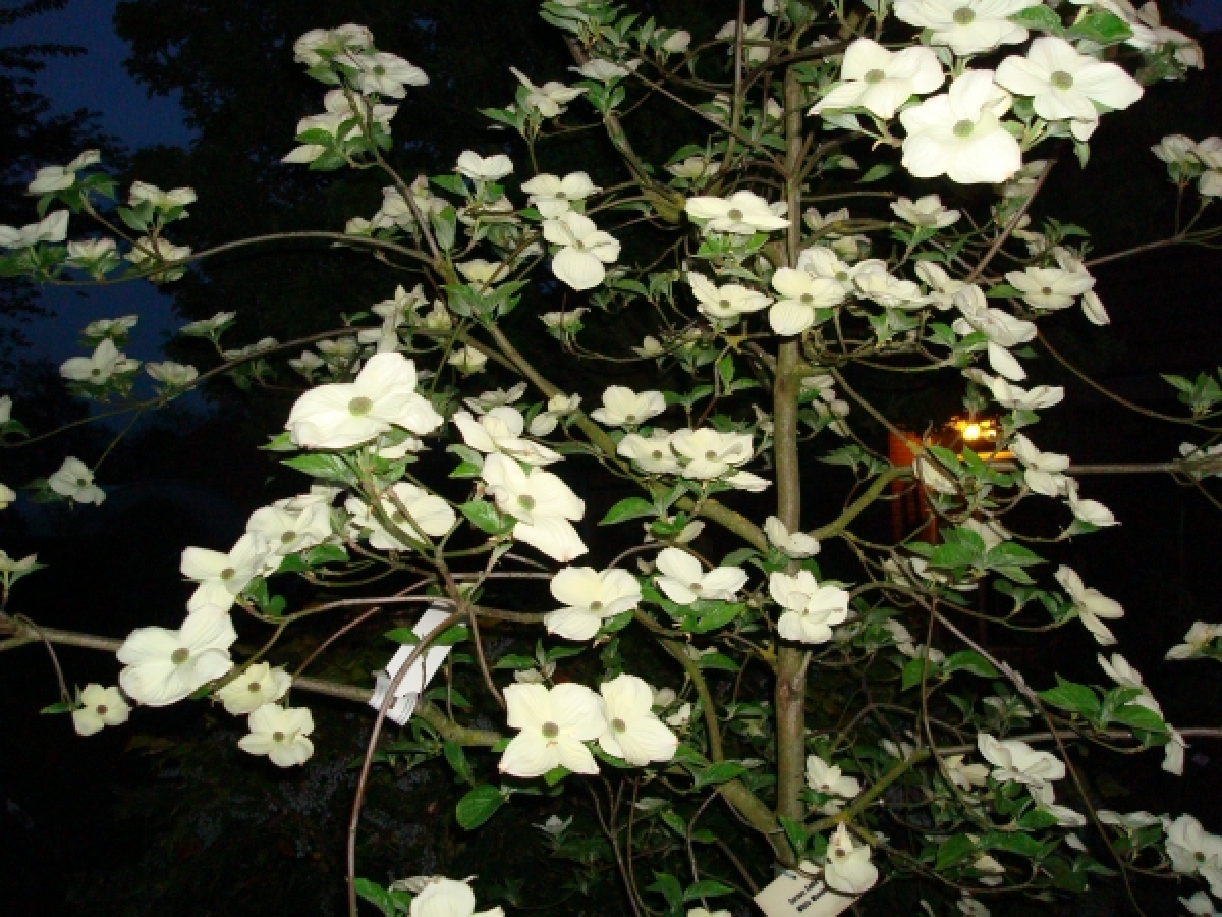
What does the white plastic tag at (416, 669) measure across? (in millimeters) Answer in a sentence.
The white plastic tag at (416, 669) is approximately 35 mm in width.
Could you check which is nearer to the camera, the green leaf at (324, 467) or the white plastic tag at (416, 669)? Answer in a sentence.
Comparing the green leaf at (324, 467) and the white plastic tag at (416, 669), the smaller distance from the camera belongs to the green leaf.
